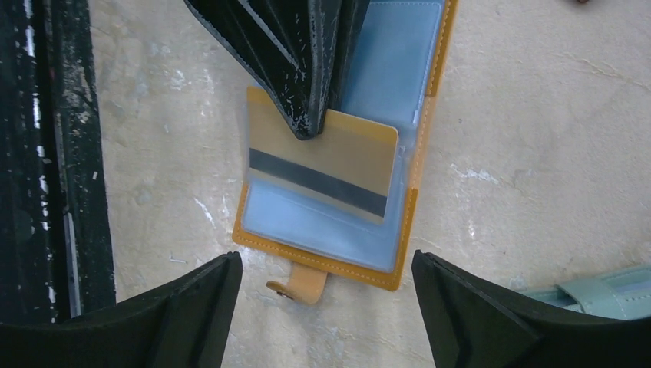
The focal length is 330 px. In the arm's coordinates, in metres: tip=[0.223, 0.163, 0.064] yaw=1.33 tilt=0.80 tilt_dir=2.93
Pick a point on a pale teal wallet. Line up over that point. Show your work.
Pale teal wallet: pixel (606, 297)
Spot straight below the gripper: (327, 257)
Offset right in the image ≈ 0.148 m
Offset up in the image ≈ -0.021 m
Image right, in the arm's axes = (cos(yaw), sin(yaw)) = (cos(1.33), sin(1.33)) = (0.238, 0.971)
Image up, in the arm's axes = (-sin(yaw), cos(yaw)) = (-0.971, 0.238)
Move = offset right × image right + offset up × image up = 0.148 × (0.238, 0.971) + (-0.021) × (-0.971, 0.238) = (0.056, 0.139) m
Target = tip + move = (0.223, 0.163) + (0.056, 0.139) = (0.279, 0.302) m
Distance to move = √(0.056² + 0.139²) = 0.150 m
Lined up before the move (within 0.02 m)? 0.150 ≥ 0.02, so no
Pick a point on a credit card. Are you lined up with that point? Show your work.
Credit card: pixel (338, 157)
Spot straight below the gripper: (327, 257)
Offset right in the image ≈ 0.005 m
Offset up in the image ≈ 0.052 m
Image right, in the arm's axes = (cos(yaw), sin(yaw)) = (cos(1.33), sin(1.33)) = (0.238, 0.971)
Image up, in the arm's axes = (-sin(yaw), cos(yaw)) = (-0.971, 0.238)
Move = offset right × image right + offset up × image up = 0.005 × (0.238, 0.971) + 0.052 × (-0.971, 0.238) = (-0.049, 0.017) m
Target = tip + move = (0.223, 0.163) + (-0.049, 0.017) = (0.174, 0.180) m
Distance to move = √((-0.049)² + 0.017²) = 0.052 m
Lined up (within 0.02 m)? 0.052 ≥ 0.02, so no
